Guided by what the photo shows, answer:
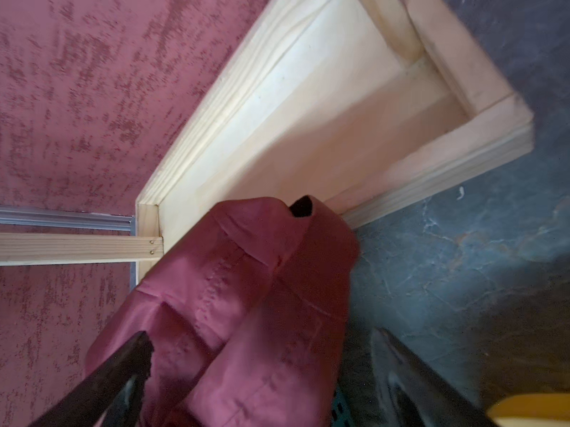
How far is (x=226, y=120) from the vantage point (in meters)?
0.364

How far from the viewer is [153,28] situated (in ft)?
0.893

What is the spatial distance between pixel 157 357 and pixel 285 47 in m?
0.322

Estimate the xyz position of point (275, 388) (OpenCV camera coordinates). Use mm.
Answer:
(-5, 69, 102)

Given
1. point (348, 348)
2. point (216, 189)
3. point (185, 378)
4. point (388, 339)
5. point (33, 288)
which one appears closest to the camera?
point (388, 339)

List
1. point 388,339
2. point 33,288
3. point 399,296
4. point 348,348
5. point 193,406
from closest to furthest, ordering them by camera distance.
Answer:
point 388,339 < point 193,406 < point 399,296 < point 348,348 < point 33,288

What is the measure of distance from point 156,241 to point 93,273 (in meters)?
0.348

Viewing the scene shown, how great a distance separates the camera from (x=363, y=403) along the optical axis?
207 mm

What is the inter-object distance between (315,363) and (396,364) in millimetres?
35

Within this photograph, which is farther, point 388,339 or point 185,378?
point 185,378

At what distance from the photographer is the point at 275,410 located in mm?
103

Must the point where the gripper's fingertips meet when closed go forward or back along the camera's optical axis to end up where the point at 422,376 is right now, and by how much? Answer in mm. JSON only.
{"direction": "back", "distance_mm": 18}

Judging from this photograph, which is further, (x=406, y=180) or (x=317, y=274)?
(x=406, y=180)

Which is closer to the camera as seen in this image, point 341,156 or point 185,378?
point 185,378

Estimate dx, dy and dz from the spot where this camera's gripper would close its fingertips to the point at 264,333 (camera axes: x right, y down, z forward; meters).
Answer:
(0.001, -0.002, 0.006)

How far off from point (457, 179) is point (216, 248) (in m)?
0.167

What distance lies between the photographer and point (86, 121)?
0.368 m

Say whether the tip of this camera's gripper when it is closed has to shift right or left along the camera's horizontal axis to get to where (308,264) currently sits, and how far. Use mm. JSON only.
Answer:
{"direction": "right", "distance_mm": 20}

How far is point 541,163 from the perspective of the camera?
157mm

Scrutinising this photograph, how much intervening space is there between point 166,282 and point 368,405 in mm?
186

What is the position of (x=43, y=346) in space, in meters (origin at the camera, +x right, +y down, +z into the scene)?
(-0.598, 0.309, 0.535)

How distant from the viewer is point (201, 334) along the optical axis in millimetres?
152

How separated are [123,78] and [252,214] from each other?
1.043 feet

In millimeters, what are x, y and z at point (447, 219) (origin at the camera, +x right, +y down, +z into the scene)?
(113, 4, 183)

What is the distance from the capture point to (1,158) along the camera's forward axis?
0.391 meters

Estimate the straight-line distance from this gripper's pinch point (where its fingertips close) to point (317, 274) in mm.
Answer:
37

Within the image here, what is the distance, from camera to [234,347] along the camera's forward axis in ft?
0.343
